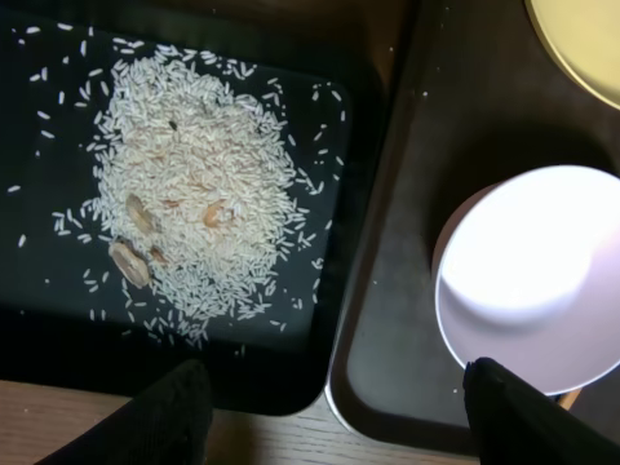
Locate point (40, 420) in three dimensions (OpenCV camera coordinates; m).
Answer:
(-0.166, 0.116, 0.266)

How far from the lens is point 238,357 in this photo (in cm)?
25.4

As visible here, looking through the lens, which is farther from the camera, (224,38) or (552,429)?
(224,38)

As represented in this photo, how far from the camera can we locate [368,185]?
216 mm

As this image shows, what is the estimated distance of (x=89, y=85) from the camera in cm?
22.2

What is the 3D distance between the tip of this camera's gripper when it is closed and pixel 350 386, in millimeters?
179

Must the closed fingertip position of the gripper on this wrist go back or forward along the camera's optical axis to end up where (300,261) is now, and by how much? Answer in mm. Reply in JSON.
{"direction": "forward", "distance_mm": 149}

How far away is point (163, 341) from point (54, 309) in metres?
0.063

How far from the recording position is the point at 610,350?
21.0 cm

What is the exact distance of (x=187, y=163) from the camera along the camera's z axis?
0.737ft

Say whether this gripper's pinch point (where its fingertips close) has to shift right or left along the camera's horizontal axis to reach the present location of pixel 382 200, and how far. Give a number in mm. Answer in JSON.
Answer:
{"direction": "right", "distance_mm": 37}

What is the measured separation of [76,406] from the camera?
265 millimetres

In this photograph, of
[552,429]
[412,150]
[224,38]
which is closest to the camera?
[552,429]

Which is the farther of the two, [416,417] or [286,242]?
[416,417]

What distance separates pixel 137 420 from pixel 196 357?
19.6 centimetres

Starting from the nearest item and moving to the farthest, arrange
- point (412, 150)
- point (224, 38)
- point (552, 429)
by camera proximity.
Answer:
point (552, 429) < point (224, 38) < point (412, 150)

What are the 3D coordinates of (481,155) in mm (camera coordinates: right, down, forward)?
(97, -44, 232)

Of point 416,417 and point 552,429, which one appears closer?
point 552,429

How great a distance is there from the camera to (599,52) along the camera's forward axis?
8.60 inches

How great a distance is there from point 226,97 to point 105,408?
0.203 meters

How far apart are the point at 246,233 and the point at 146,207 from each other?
2.14 inches

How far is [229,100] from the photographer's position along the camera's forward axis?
223 mm

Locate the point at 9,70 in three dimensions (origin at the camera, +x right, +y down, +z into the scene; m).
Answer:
(-0.152, -0.082, 0.220)

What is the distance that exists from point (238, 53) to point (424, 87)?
0.100 metres

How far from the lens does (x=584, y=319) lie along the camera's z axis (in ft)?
0.755

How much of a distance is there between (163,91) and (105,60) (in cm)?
3.2

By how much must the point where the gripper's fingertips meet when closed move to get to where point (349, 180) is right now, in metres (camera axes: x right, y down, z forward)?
(0.017, -0.063, 0.135)
